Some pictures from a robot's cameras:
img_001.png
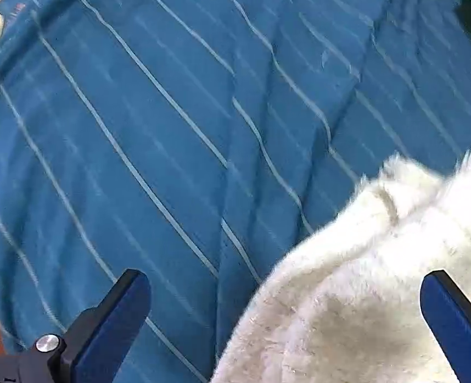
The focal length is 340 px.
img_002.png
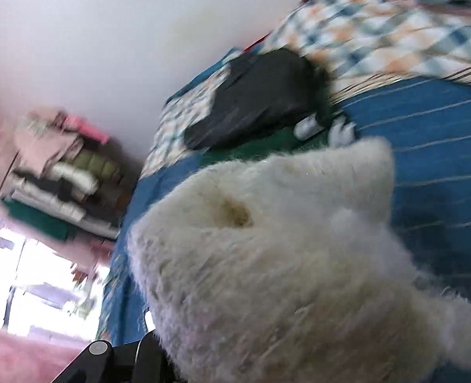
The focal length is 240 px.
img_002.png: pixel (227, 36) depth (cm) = 101.2
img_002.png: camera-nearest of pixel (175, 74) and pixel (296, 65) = pixel (296, 65)
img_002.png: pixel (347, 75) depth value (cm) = 45.1
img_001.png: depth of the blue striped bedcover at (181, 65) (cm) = 28.2
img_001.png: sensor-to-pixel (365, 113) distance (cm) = 29.0
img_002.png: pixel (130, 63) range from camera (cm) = 118.5
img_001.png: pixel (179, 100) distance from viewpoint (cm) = 27.3
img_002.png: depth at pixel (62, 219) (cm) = 150.7
